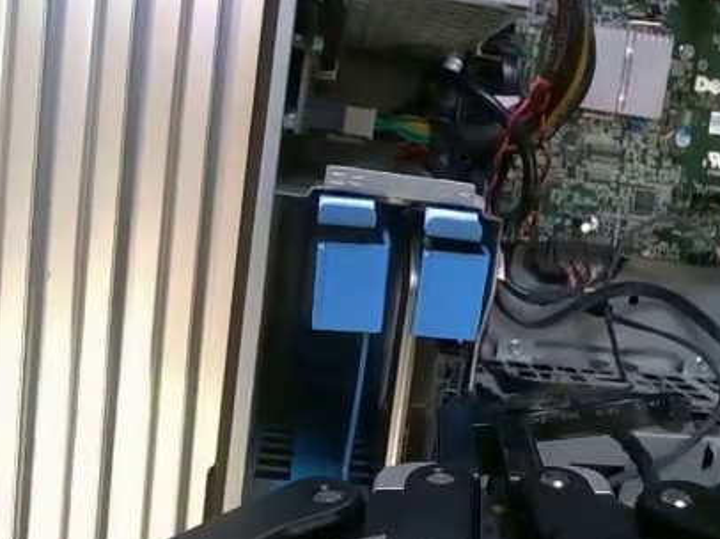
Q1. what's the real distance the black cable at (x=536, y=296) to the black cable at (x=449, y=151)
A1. roughly 0.099 m

